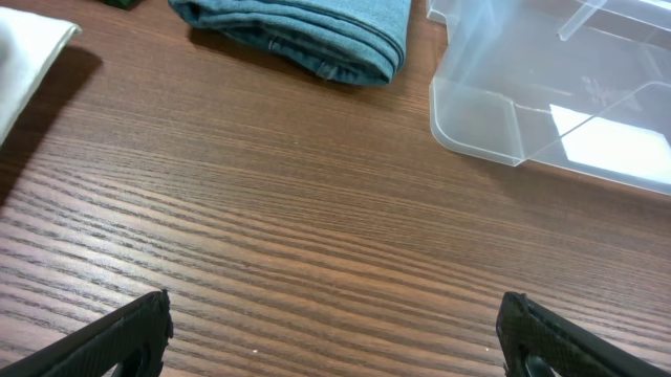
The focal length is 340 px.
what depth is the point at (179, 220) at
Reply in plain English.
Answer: 7.5 inches or so.
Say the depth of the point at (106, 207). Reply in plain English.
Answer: 7.2 inches from the camera.
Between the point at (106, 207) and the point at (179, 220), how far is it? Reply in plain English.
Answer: About 1.5 inches.
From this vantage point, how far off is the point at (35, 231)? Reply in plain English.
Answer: It's about 6.7 inches away.
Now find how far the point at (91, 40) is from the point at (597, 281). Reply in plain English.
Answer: Close to 15.4 inches.
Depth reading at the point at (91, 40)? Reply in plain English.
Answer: The camera is 9.4 inches from the point at (91, 40).
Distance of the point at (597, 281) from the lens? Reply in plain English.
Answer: Depth: 9.1 inches.
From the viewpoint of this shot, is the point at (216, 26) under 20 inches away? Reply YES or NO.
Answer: YES
